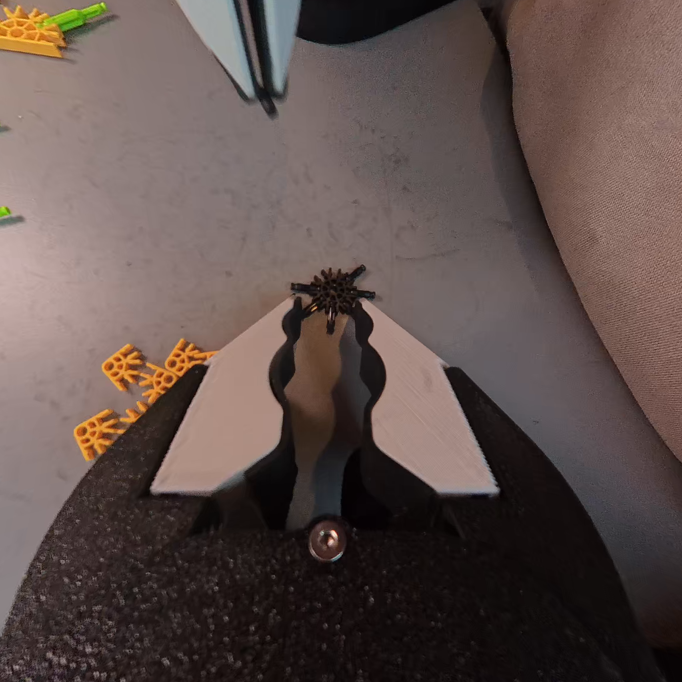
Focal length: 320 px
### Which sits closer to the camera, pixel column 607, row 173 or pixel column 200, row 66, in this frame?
pixel column 607, row 173

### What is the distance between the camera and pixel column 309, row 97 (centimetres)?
approx. 18.4 centimeters

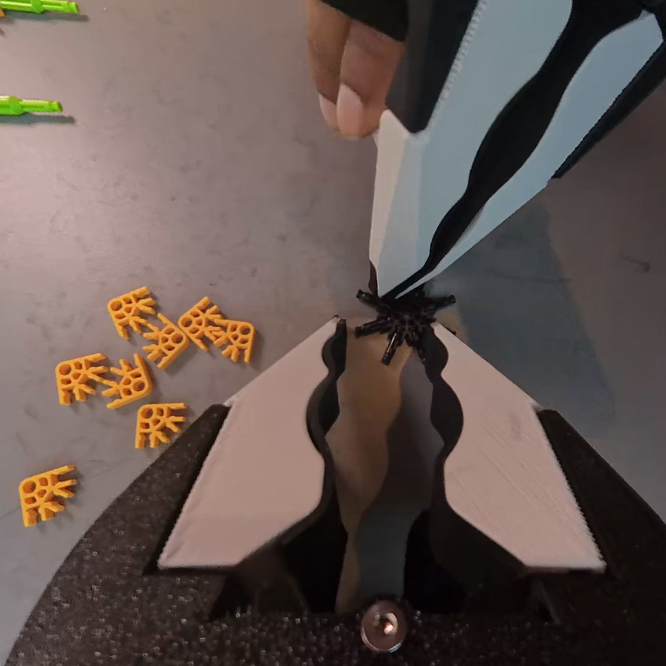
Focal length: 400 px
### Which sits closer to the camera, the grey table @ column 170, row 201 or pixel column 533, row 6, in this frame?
pixel column 533, row 6

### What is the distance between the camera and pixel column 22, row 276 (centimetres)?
approx. 16.7 centimeters

